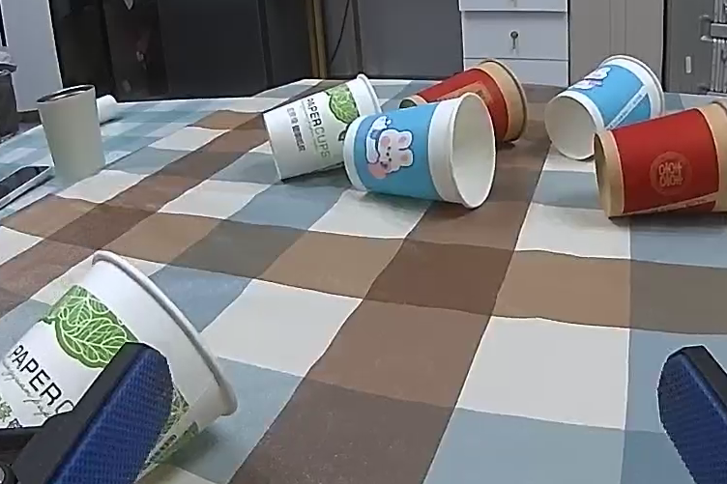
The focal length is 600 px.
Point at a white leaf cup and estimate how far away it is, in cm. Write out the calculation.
Position in the image: (314, 124)
Edges: (312, 94), (340, 166)
Size in the image = √((340 - 312)² + (166 - 94)²) = 77 px
Real size ≈ 5.9 cm
Distance = focal length · real size / size in the image = 600 · 5.9 / 77 = 46.0 cm
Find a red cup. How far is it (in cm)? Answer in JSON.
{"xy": [667, 162], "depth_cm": 32.3}
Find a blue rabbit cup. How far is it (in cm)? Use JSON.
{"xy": [421, 150], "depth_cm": 36.2}
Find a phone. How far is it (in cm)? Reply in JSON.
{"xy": [0, 188], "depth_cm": 74.5}
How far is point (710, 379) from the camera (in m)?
0.093
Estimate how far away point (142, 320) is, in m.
0.161
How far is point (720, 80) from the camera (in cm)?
163.0
